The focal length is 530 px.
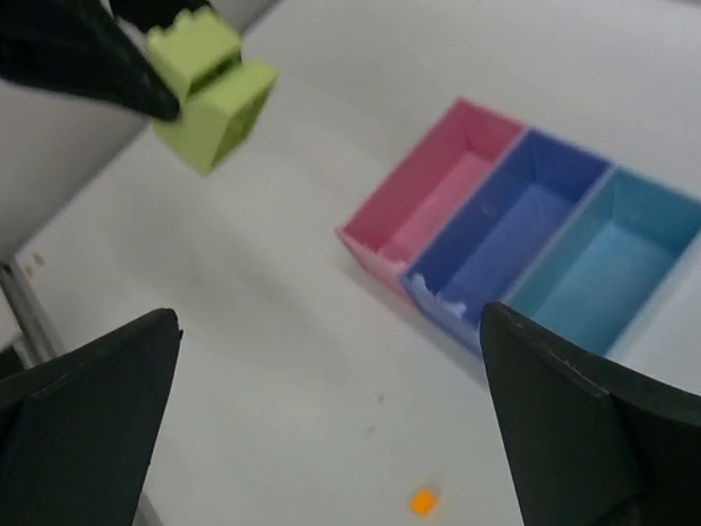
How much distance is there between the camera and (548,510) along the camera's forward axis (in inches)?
4.04

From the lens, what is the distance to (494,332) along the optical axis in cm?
13.7

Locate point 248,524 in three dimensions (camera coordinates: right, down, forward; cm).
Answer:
(-8.2, 20.9, 42.4)

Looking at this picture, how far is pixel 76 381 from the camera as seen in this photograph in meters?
0.095

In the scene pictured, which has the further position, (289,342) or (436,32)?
(436,32)

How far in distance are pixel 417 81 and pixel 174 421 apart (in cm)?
43.9

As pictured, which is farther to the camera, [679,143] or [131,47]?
[679,143]

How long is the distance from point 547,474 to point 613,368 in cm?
2.5

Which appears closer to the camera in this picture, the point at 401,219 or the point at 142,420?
the point at 142,420

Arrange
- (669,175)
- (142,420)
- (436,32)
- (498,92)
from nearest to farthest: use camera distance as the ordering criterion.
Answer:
1. (142,420)
2. (669,175)
3. (498,92)
4. (436,32)

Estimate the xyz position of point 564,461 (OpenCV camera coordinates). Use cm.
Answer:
(3.8, 3.5, 9.4)

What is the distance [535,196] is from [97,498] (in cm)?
43.7

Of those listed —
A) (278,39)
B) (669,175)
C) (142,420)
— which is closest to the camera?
(142,420)

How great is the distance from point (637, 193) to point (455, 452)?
0.769 feet

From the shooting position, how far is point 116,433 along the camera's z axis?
4.34 inches

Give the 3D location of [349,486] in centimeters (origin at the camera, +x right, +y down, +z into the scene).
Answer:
(-0.1, 17.3, 41.1)

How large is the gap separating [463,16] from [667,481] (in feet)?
2.118

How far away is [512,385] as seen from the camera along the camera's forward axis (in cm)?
12.2

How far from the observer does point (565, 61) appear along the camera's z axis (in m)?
0.531

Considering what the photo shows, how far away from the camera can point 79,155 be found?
0.778 metres

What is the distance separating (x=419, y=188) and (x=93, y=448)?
0.421 metres

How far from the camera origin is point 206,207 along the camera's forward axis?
2.024ft

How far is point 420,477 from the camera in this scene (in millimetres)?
396
